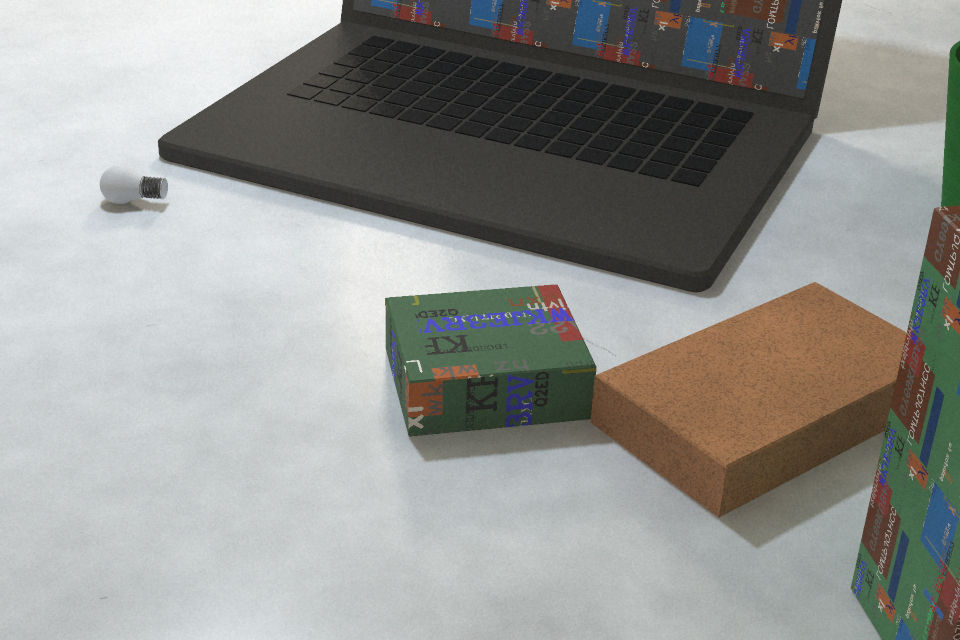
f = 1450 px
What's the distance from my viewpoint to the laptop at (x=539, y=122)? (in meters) 0.866 meters
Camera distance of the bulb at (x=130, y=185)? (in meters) 0.779 meters
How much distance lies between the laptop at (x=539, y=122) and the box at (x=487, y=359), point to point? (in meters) 0.282 meters
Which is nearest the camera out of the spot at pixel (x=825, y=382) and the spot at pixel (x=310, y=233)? The spot at pixel (x=825, y=382)
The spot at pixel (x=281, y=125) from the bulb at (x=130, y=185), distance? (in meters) 0.111 meters
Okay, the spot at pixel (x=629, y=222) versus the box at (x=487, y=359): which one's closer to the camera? The box at (x=487, y=359)
